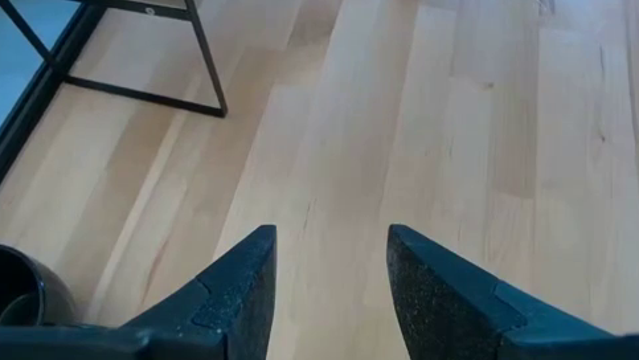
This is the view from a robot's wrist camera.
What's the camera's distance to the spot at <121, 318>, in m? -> Approximately 0.368 m.
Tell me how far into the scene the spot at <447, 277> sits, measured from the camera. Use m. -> It's about 0.077 m away.
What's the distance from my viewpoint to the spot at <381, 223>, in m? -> Depth: 0.411 m.
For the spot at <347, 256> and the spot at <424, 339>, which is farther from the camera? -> Looks like the spot at <347, 256>.
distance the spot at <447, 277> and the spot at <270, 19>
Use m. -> About 0.501 m.
